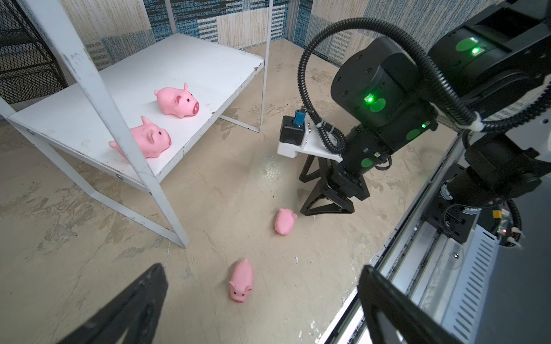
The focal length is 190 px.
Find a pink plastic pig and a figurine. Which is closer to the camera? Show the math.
Pink plastic pig: pixel (152, 138), depth ~ 18.4 cm
Figurine: pixel (285, 218), depth ~ 32.8 cm
Comparison: 18.4 < 32.8
Closer: pink plastic pig
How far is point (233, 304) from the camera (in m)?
0.267
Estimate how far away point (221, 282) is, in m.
0.282
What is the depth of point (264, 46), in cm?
79.0
